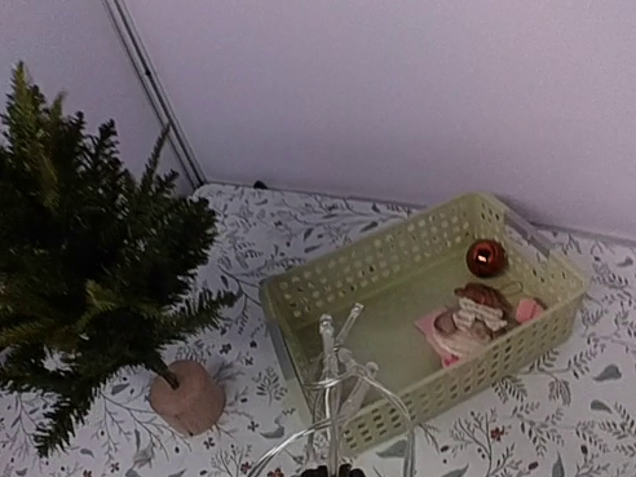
Out of the spot at x=332, y=70 and the spot at x=9, y=224, closest to the camera is the spot at x=9, y=224.
The z-distance from the camera to the spot at x=547, y=445 is 32.8 cm.
Relative to the camera, the spot at x=23, y=427 sits at a depth of 52.8 cm.
The scene depth at the spot at x=325, y=145 is 72.2 cm.
